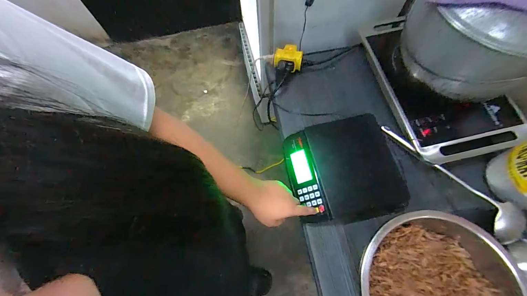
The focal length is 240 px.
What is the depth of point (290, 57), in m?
0.67
